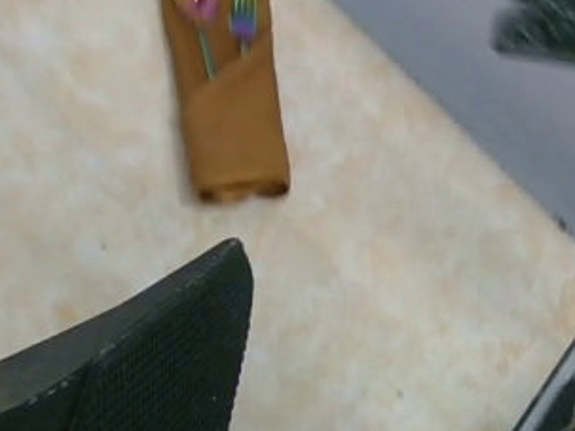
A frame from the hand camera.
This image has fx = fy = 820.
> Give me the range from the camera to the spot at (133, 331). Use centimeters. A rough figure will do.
11 cm
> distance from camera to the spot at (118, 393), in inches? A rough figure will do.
4 in
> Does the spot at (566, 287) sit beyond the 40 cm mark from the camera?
Yes
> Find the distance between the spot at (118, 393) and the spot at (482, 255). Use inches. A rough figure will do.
26 in
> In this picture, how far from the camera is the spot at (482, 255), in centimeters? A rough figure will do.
73 cm
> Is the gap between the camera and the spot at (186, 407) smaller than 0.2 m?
Yes
